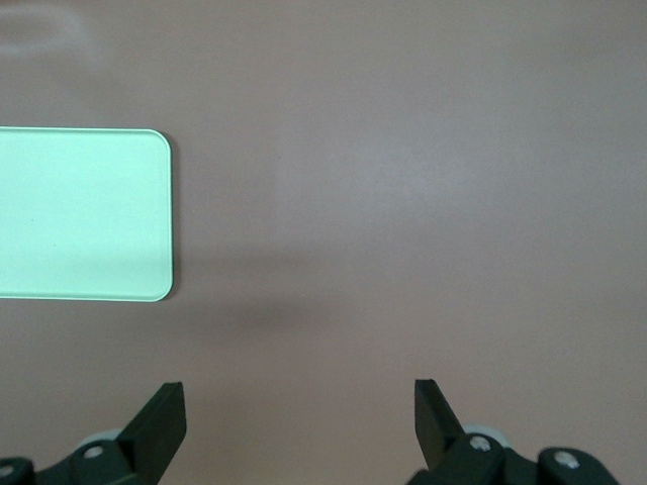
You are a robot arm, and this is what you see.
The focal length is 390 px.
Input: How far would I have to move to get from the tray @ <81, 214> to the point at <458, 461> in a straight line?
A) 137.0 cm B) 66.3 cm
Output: B
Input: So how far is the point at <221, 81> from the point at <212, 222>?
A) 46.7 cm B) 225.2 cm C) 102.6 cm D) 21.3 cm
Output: D
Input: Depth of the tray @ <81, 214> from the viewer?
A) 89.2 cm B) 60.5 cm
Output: B
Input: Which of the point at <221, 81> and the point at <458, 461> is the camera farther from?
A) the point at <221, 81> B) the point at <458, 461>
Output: A
